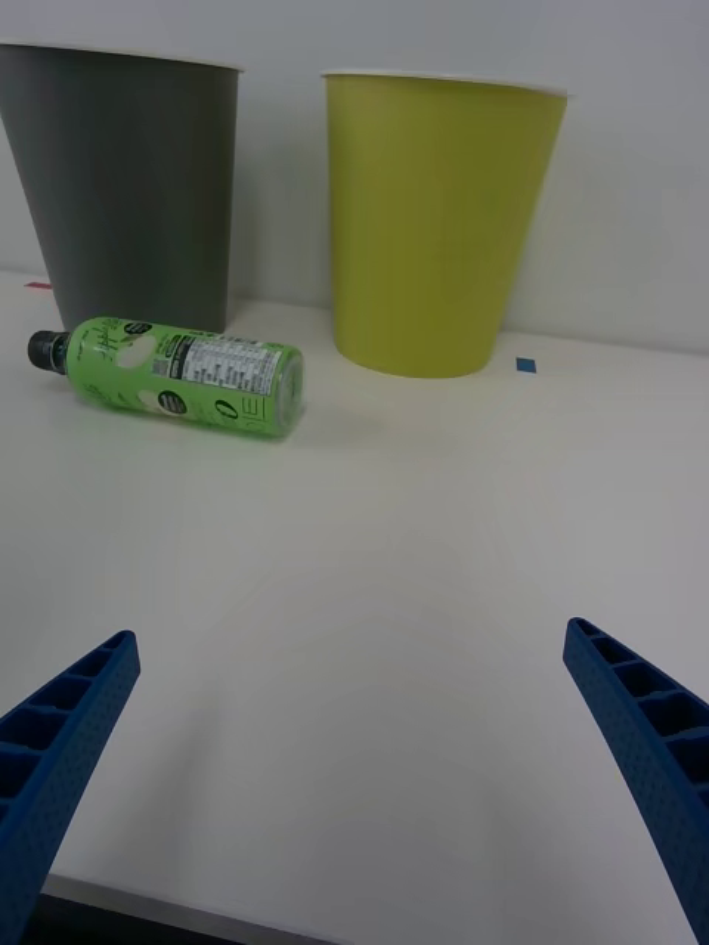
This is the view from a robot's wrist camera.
Because of the bottle at (210, 378), which side of the frame is the safe lane, right or left? Right.
With the least rotation, the arm should get the bottle at (210, 378) off the edge of the image. Should the camera yaw right or left? Right.
